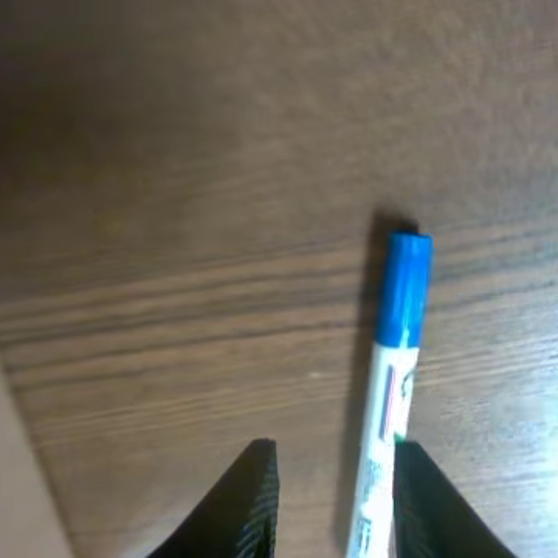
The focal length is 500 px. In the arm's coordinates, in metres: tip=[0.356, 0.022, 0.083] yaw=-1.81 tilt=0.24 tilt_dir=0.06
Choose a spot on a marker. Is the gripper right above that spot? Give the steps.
Marker: at (408, 262)
Where the gripper would land: (356, 323)
Error right in the image ~ 0.018 m
Error up in the image ~ 0.024 m
Image right, in the arm's axes = (cos(yaw), sin(yaw)) = (cos(-1.81), sin(-1.81)) = (-0.237, -0.972)
Image up, in the arm's axes = (-sin(yaw), cos(yaw)) = (0.972, -0.237)
Move = error right * image right + error up * image up = 0.018 * (-0.237, -0.972) + 0.024 * (0.972, -0.237) = (0.019, -0.023) m
New position = tip + move = (0.356, 0.022) + (0.019, -0.023) = (0.375, -0.001) m
Length of the move = sqrt(0.019**2 + (-0.023)**2) = 0.030 m
Lined up (within 0.02 m)? 0.030 >= 0.02, so no
